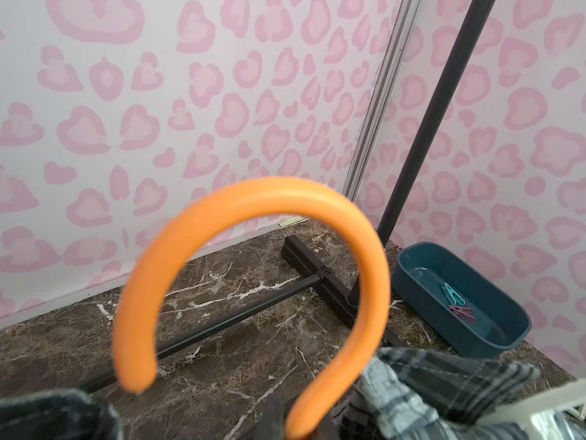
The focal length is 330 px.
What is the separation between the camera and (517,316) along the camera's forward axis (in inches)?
24.25

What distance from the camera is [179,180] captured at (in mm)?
568

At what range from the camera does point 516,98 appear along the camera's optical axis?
0.624 metres

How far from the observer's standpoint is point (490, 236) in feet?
2.339

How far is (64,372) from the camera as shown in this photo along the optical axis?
418 millimetres

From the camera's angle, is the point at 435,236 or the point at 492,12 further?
the point at 435,236

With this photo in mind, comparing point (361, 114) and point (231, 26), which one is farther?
point (361, 114)

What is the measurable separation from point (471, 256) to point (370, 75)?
46.0 cm

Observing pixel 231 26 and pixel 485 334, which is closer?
pixel 231 26

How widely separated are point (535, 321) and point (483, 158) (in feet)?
1.135

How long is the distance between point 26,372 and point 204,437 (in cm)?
24.0

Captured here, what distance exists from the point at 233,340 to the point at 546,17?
0.732m

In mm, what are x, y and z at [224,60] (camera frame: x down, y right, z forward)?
(-233, -108, 519)

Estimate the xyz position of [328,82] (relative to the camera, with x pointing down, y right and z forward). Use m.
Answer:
(-0.269, 0.075, 0.691)

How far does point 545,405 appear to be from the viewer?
115mm

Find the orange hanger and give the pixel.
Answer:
[259, 196]

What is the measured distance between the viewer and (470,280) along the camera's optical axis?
2.235ft

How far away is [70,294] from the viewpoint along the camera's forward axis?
50.9 cm
